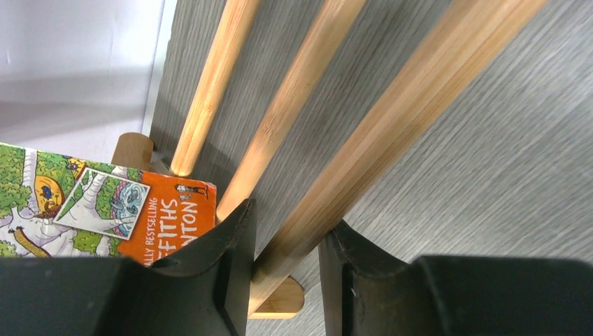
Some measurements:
What's the depth of pixel 205,168 in this frame in inches? 10.0 inches
Report the depth value at pixel 548,71. I need it in inches. 5.0 inches
Distance, pixel 401,233 to pixel 33,26 in inches? 10.1 inches
